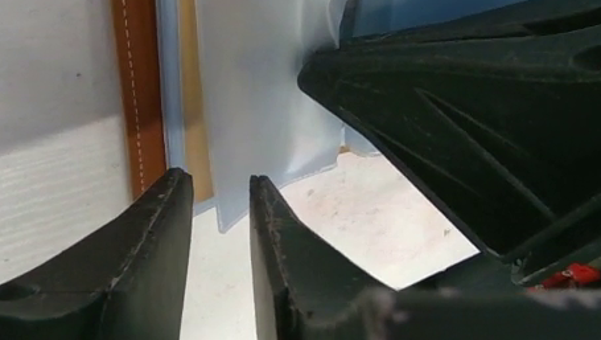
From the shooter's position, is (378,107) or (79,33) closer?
(79,33)

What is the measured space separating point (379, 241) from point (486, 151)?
14.2 cm

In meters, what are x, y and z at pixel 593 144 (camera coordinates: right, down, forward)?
(0.071, -0.007, 0.148)

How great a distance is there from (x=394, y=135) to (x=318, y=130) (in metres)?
0.045

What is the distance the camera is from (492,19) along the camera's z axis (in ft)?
0.521

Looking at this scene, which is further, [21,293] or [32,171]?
[32,171]

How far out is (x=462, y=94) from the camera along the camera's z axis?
0.155m

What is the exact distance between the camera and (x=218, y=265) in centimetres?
23.4

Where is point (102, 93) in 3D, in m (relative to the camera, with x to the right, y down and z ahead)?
(-0.056, -0.022, 0.155)

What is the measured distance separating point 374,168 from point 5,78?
16.1cm

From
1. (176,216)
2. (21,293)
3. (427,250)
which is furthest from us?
(427,250)

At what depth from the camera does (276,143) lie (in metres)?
0.201

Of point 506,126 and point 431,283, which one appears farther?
point 431,283

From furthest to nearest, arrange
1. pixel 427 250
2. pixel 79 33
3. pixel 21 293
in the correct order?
pixel 427 250
pixel 79 33
pixel 21 293

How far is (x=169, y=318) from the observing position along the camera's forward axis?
9.8cm

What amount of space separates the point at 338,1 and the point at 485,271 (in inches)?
10.41

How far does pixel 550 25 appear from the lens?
15.0 cm

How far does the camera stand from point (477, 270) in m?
0.383

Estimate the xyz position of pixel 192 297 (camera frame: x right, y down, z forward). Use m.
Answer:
(-0.045, 0.052, 0.237)

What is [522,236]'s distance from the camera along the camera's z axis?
0.167 metres

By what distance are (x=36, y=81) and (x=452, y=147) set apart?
0.116 metres

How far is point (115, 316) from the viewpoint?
2.39 inches

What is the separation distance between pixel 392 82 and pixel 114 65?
7.8 centimetres
